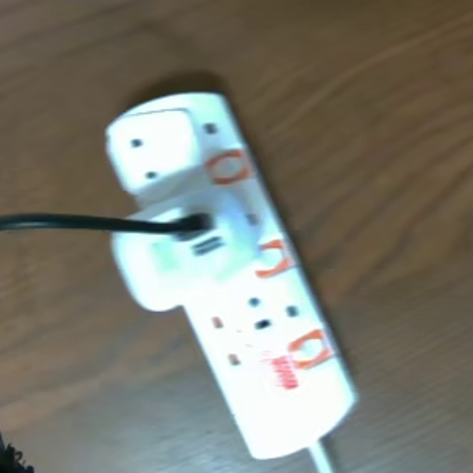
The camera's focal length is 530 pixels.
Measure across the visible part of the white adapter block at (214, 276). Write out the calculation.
True size ~ 20.8 cm
Endpoints: (138, 106), (293, 451)
Size in pixels = sqrt((293 - 138)**2 + (451 - 106)**2) = 378 px
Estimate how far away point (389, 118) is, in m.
0.310
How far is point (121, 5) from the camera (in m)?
0.316
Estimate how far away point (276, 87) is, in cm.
31.3
